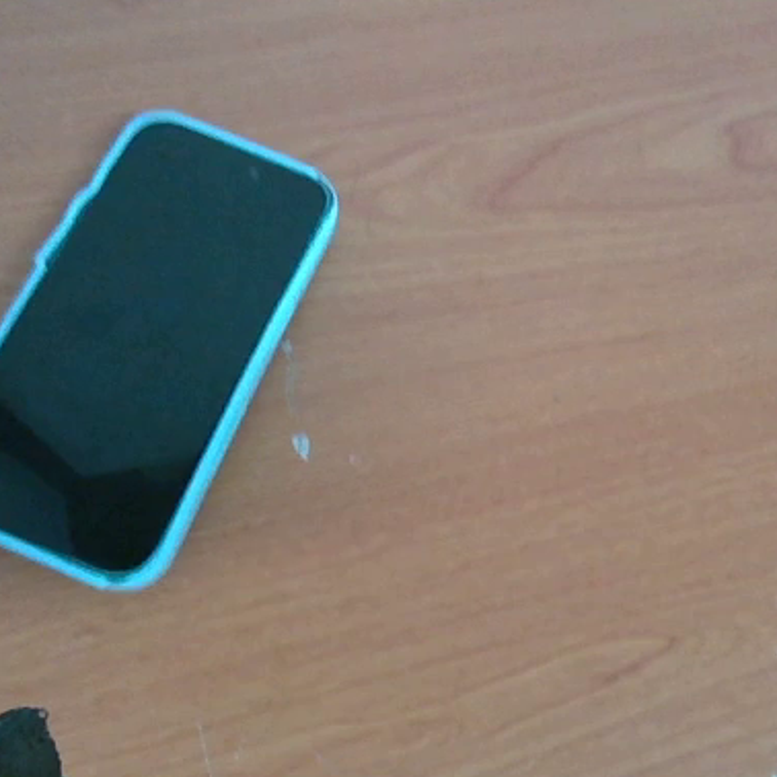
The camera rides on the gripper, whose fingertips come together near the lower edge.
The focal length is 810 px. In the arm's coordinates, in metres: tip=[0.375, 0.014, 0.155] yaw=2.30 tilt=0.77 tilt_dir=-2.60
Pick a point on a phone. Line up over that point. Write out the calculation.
Phone: at (132, 348)
Going straight down, the gripper lands at: (352, 744)
Offset right in the picture ≈ -0.072 m
Offset up in the picture ≈ 0.114 m
Picture right, in the arm's axes = (cos(yaw), sin(yaw)) = (cos(2.30), sin(2.30)) = (-0.666, 0.746)
Picture up, in the arm's axes = (-sin(yaw), cos(yaw)) = (-0.746, -0.666)
Move = offset right * picture right + offset up * picture up = -0.072 * (-0.666, 0.746) + 0.114 * (-0.746, -0.666) = (-0.037, -0.130) m
New position = tip + move = (0.375, 0.014) + (-0.037, -0.130) = (0.338, -0.116) m
Distance to move = sqrt((-0.037)^2 + (-0.130)^2) = 0.135 m
Lined up before moving (within 0.02 m)? 0.135 >= 0.02, so no
